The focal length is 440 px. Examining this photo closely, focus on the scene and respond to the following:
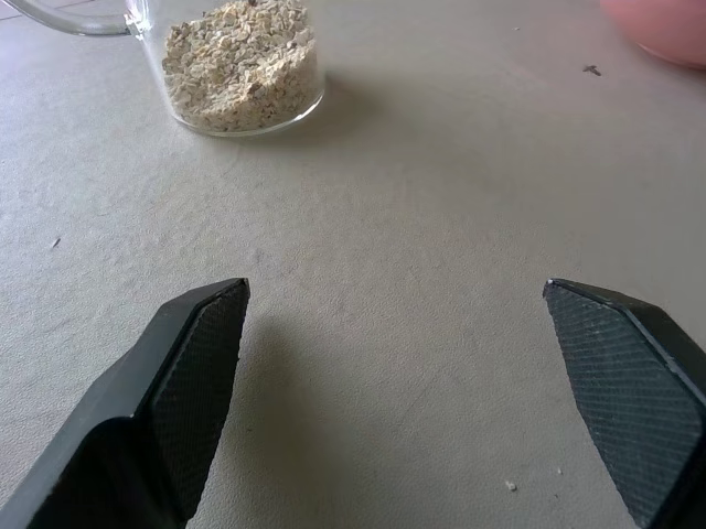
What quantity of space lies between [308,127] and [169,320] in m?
0.104

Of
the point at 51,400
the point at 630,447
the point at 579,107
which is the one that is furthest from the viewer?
the point at 579,107

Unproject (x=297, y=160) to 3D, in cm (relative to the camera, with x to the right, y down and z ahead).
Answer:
(-1.9, -3.6, 14.7)

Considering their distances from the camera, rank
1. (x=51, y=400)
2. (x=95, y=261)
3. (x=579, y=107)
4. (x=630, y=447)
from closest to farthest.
(x=630, y=447)
(x=51, y=400)
(x=95, y=261)
(x=579, y=107)

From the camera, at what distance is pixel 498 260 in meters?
0.123

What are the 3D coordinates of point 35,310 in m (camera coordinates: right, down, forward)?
(-0.080, 0.011, 0.109)

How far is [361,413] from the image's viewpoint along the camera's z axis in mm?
97

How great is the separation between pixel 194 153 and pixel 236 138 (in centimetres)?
1.6

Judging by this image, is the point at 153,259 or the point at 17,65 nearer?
the point at 153,259

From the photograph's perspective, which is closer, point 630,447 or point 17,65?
point 630,447

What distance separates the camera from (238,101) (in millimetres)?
144

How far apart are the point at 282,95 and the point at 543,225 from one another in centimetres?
9.5

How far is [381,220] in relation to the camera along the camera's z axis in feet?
0.430

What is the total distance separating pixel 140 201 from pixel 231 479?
0.089 meters

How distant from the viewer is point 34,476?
0.176ft

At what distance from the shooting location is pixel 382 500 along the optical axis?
8.6 centimetres

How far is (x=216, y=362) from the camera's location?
0.079m

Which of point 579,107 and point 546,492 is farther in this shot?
point 579,107

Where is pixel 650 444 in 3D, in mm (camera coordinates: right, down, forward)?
(45, 27, 65)

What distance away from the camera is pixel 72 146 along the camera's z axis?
14.8 centimetres

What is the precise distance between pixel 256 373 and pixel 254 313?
0.017 meters

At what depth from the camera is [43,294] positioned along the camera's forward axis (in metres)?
0.112

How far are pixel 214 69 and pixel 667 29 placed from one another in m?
0.170
